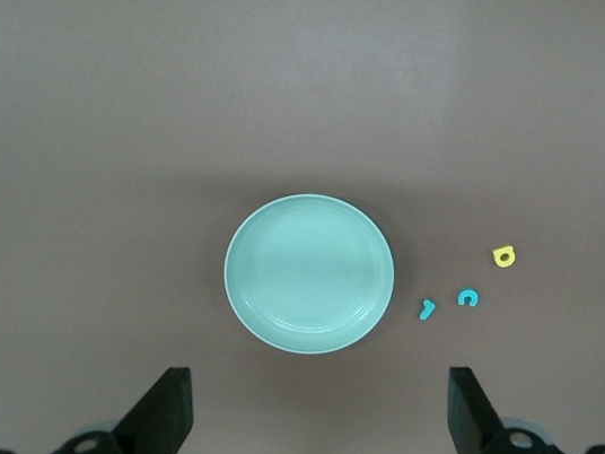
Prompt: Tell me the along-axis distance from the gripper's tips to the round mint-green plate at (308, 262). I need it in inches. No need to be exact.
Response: 14

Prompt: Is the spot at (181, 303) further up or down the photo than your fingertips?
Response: up

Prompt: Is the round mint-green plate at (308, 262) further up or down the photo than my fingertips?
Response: up

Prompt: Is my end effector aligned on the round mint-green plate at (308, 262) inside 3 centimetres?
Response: no

